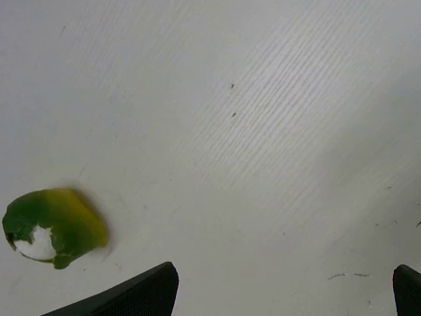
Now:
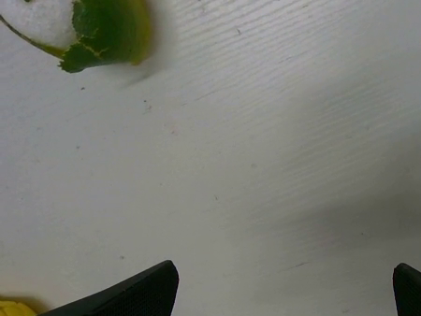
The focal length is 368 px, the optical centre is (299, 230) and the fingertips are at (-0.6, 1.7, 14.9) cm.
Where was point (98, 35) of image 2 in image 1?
[65, 246]
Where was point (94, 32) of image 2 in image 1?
[63, 246]
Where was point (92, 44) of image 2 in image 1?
[64, 252]
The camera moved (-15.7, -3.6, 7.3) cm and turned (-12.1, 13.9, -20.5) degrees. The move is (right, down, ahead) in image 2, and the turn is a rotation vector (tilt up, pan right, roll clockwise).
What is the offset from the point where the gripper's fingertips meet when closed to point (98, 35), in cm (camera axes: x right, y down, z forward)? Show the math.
In image 1: (65, 246)
Lens distortion: small
Without the rotation = (65, 246) rotated by (12.1, -13.9, 20.5) degrees = (-72, 38)
Parallax in x = -72 - 98 = -170 px
Pixels from centre = -72 - 299 = -371 px
Depth = (focal length * move right - pixels from centre * move ahead) / parallax = (368 * (-15.7) - (-371) * 7.3) / (-170) = (-5777.6 - (-2708.3)) / (-170) = -3069.3 / (-170) = 18.1 cm
Right of the camera ~ -10.0 cm
Down from the camera ~ -9.7 cm
From the fingertips = (right, down, depth) - fingertips = (-10.0, -9.7, 18.1) - (-0.6, 1.7, 14.9) = (-9.4, -11.4, 3.2) cm
Between the fingers? no
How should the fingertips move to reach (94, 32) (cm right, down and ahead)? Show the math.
In image 1: (63, 246)
Lens distortion: small
Without the rotation = (63, 246) rotated by (12.1, -13.9, 20.5) degrees = (-75, 37)
Parallax in x = -75 - 94 = -169 px
Pixels from centre = -75 - 299 = -374 px
Depth = (focal length * move right - pixels from centre * move ahead) / parallax = (368 * (-15.7) - (-374) * 7.3) / (-169) = (-5777.6 - (-2730.2)) / (-169) = -3047.4 / (-169) = 18.0 cm
Right of the camera ~ -10.2 cm
Down from the camera ~ -9.8 cm
From the fingertips = (right, down, depth) - fingertips = (-10.2, -9.8, 18.0) - (-0.6, 1.7, 14.9) = (-9.6, -11.5, 3.1) cm
Between the fingers? no
